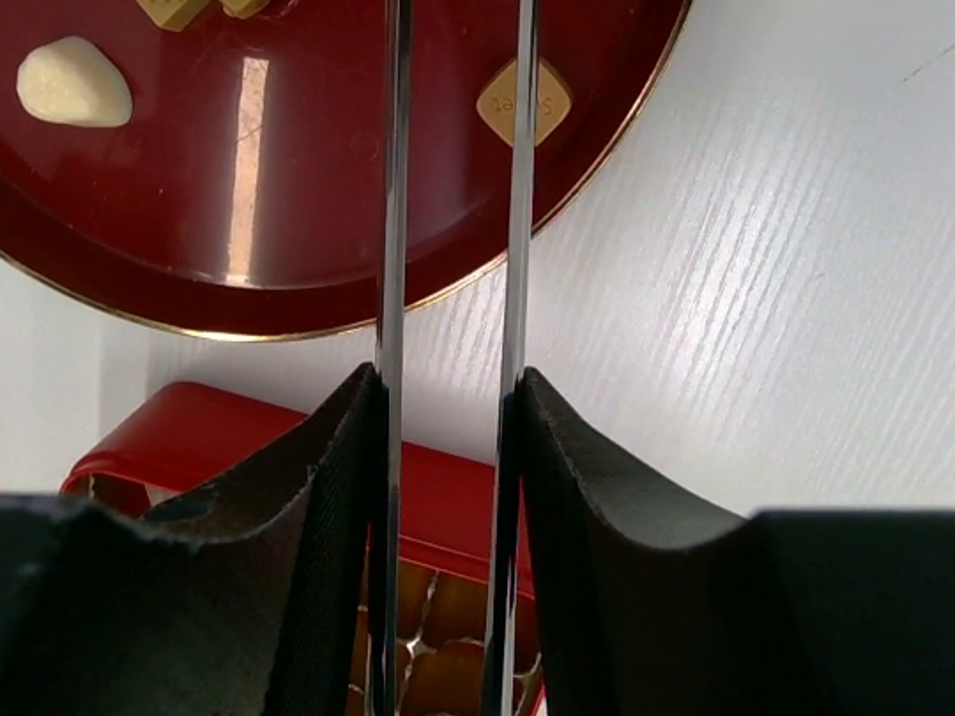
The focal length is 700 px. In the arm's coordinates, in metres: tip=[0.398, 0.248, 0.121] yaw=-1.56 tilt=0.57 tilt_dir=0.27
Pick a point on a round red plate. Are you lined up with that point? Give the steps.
Round red plate: at (220, 214)
Spot straight below the gripper: (490, 276)
Error right in the picture ≈ -0.102 m
Error up in the picture ≈ 0.011 m
Picture right, in the arm's axes = (cos(yaw), sin(yaw)) = (cos(-1.56), sin(-1.56)) = (0.011, -1.000)
Picture up, in the arm's axes = (-sin(yaw), cos(yaw)) = (1.000, 0.011)
Move = error right * picture right + error up * picture up = -0.102 * (0.011, -1.000) + 0.011 * (1.000, 0.011) = (0.010, 0.102) m
Goal = tip + move = (0.398, 0.248) + (0.010, 0.102) = (0.408, 0.350) m
Distance to move = sqrt(0.010^2 + 0.102^2) = 0.102 m
Lined up (within 0.02 m)? 0.102 >= 0.02, so no
